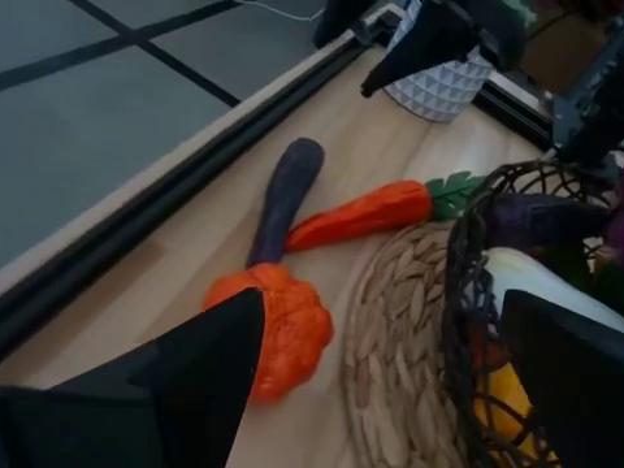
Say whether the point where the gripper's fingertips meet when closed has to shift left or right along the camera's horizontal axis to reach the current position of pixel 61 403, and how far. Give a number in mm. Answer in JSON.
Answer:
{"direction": "left", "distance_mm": 45}

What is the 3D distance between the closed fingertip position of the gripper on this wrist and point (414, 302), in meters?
0.22

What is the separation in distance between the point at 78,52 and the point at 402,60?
174.4cm

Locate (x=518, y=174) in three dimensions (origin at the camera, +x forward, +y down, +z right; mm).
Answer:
(282, -42, 144)

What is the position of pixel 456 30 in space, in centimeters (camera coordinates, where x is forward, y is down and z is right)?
(26.3, -13.1, 9.4)

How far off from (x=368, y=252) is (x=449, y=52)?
0.532 ft

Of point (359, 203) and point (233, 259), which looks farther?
point (359, 203)

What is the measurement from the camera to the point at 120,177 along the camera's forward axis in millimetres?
1361

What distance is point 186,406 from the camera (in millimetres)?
67

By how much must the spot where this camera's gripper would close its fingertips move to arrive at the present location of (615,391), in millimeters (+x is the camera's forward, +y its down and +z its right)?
(-43, 6, 30)

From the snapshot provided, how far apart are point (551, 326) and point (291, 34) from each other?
2.54 meters

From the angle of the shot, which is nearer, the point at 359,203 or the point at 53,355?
the point at 53,355

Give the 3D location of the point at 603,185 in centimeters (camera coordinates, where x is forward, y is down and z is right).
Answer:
(57.3, -7.2, 42.6)

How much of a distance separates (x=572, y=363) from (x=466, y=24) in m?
0.24

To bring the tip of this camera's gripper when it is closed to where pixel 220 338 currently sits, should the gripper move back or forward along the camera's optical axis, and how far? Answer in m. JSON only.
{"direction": "back", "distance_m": 0.029}

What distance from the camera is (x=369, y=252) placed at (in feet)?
1.14

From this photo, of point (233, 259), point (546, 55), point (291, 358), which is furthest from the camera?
point (546, 55)

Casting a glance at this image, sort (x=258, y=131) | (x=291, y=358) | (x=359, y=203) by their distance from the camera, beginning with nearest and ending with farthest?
(x=291, y=358) → (x=359, y=203) → (x=258, y=131)

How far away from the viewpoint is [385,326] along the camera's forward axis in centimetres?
29.3

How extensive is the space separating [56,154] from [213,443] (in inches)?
58.63

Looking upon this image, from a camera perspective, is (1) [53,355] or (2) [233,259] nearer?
(1) [53,355]

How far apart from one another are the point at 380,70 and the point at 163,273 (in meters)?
0.20

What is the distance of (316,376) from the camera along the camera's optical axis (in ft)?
0.88

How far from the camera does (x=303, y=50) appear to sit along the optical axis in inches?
90.13

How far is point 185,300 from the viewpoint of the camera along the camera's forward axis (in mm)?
269

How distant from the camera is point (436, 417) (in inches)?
10.33

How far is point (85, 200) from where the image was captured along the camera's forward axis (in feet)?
4.15
